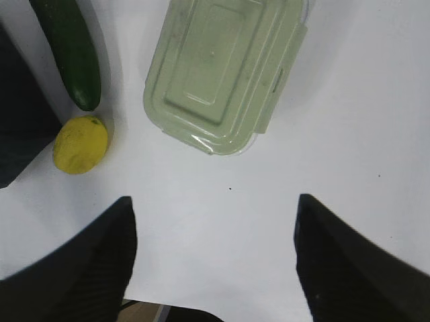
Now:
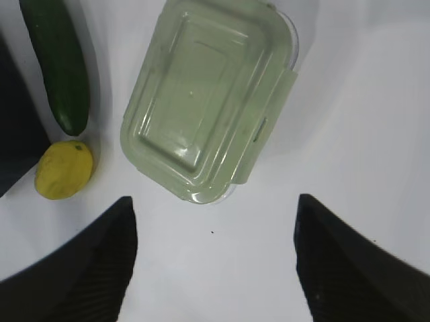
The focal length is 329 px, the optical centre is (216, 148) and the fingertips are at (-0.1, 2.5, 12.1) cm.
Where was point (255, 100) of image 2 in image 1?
[274, 53]
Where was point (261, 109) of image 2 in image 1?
[279, 61]
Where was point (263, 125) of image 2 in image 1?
[280, 76]
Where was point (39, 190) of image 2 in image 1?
[59, 165]
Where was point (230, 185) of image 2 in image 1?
[252, 134]
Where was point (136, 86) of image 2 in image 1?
[156, 51]
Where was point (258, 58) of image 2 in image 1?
[274, 14]
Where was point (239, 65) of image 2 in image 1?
[256, 22]
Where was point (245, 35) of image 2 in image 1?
out of view
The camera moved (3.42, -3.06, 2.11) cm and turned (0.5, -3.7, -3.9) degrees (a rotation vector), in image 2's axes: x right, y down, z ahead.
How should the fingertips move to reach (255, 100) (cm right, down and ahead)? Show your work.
In image 1: (274, 53)
Lens distortion: small
With the camera's turn undone = (274, 53) rotated by (-0.5, 3.7, 3.9) degrees = (302, 60)
Parallax in x = 302 - 255 = 47 px
Pixels from centre = 302 - 216 = 86 px
Depth = (focal length * move right - pixels from centre * move ahead) / parallax = (329 * 3.42 - 86 * 2.11) / 47 = (1125.18 - 181.46) / 47 = 943.72 / 47 = 20.1 cm
Right of the camera = (x - centre x) * depth / focal length = (255 - 216) * 20.1 / 329 = 2.4 cm
Down from the camera = (y - centre y) * depth / focal length = (100 - 148) * 20.1 / 329 = -2.9 cm
Offset = (right, down, depth) - fingertips = (2.4, -2.9, 20.1) - (-0.1, 2.5, 12.1) = (2.5, -5.4, 8.0) cm
Would closing now pinch that exact spot? no
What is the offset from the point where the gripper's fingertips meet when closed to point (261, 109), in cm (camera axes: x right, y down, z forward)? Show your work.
In image 1: (279, 61)
Lens distortion: small
With the camera's turn undone = (279, 61) rotated by (-0.5, 3.7, 3.9) degrees = (307, 68)
Parallax in x = 307 - 261 = 46 px
Pixels from centre = 307 - 216 = 91 px
Depth = (focal length * move right - pixels from centre * move ahead) / parallax = (329 * 3.42 - 91 * 2.11) / 46 = (1125.18 - 192.01) / 46 = 933.17 / 46 = 20.3 cm
Right of the camera = (x - centre x) * depth / focal length = (261 - 216) * 20.3 / 329 = 2.8 cm
Down from the camera = (y - centre y) * depth / focal length = (109 - 148) * 20.3 / 329 = -2.4 cm
Offset = (right, down, depth) - fingertips = (2.8, -2.4, 20.3) - (-0.1, 2.5, 12.1) = (2.9, -4.9, 8.2) cm
Would closing now pinch that exact spot? no
